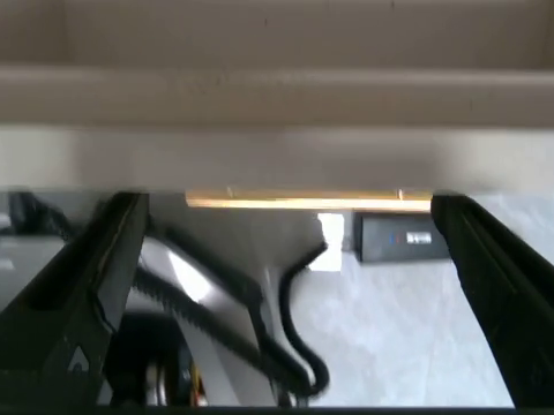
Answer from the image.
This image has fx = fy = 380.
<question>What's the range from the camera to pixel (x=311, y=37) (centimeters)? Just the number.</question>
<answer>25.3</answer>
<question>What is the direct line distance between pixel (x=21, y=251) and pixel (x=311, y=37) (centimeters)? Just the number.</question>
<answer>38.6</answer>
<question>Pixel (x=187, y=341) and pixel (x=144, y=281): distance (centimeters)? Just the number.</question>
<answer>9.1</answer>
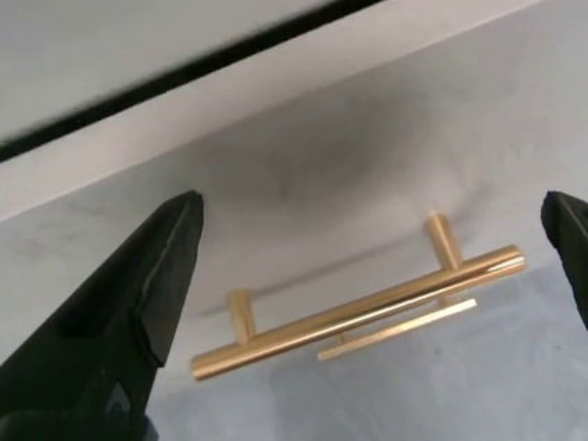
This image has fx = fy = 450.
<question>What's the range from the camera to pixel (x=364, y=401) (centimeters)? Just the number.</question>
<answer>60.8</answer>
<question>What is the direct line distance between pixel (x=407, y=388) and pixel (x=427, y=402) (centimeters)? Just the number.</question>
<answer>3.1</answer>
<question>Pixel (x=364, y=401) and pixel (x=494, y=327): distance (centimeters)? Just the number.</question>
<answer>20.1</answer>
